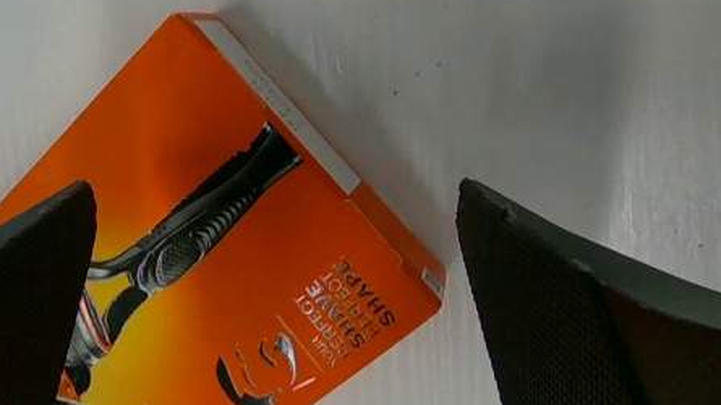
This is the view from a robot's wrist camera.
[INFO] sideways alignment to the orange pack at (x=253, y=274) (centimetres; count right as positive): -0.5
